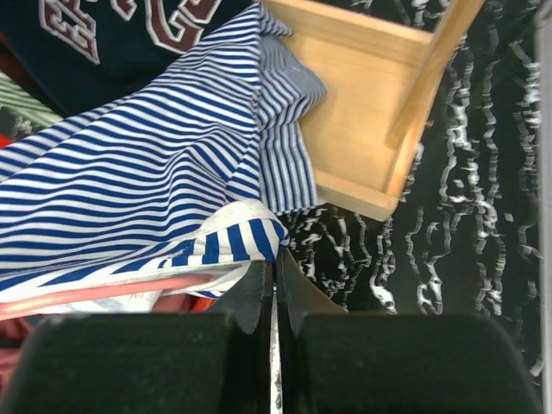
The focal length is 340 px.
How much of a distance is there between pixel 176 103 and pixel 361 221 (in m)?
0.25

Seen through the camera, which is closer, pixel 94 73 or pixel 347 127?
pixel 94 73

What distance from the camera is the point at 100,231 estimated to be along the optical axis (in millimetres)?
244

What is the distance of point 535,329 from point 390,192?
22.0 centimetres

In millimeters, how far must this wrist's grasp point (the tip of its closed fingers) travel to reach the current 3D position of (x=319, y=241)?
269

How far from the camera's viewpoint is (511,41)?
465 mm

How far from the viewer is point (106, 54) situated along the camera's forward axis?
33.5cm

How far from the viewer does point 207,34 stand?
425 mm

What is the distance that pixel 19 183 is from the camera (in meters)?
0.23

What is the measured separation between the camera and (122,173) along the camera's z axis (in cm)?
26.8

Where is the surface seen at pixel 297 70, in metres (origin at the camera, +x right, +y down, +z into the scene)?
(0.023, -0.180, 0.431)

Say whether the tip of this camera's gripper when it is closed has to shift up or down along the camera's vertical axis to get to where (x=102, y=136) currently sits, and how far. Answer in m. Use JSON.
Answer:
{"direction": "up", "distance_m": 0.079}

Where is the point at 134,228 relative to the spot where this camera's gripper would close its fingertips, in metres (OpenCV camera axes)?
(-0.106, -0.006, 0.102)

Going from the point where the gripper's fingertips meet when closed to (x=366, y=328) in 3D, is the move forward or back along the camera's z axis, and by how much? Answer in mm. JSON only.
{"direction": "back", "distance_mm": 116}

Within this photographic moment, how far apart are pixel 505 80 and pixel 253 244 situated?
1.575 feet

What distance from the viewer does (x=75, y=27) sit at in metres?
0.30

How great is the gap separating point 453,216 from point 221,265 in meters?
0.35

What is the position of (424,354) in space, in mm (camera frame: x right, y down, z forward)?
(14, 13, 31)

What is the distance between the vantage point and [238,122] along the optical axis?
1.057 feet

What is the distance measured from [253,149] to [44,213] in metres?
0.17

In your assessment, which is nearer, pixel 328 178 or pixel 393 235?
pixel 328 178

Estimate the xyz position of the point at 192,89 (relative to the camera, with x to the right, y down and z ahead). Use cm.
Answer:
(-8.2, -11.5, 31.8)

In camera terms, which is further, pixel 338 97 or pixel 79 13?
pixel 338 97

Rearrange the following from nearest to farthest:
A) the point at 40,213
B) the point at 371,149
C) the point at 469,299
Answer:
the point at 40,213 < the point at 469,299 < the point at 371,149

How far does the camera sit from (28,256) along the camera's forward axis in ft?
0.72

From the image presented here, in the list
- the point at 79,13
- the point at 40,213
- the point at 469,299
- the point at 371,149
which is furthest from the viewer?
the point at 371,149

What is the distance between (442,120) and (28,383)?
19.42 inches
